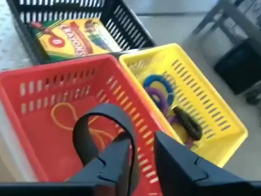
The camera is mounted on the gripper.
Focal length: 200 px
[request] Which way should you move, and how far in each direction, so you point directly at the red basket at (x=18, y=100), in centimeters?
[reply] The planar move that aligns the end effector with the red basket at (x=18, y=100) is 10.4 centimeters to the left and 0.3 centimeters up.
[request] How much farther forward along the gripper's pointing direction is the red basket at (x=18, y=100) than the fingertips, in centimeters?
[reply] Along where the gripper points, the separation between its tips and the red basket at (x=18, y=100) is 6.6 centimeters.
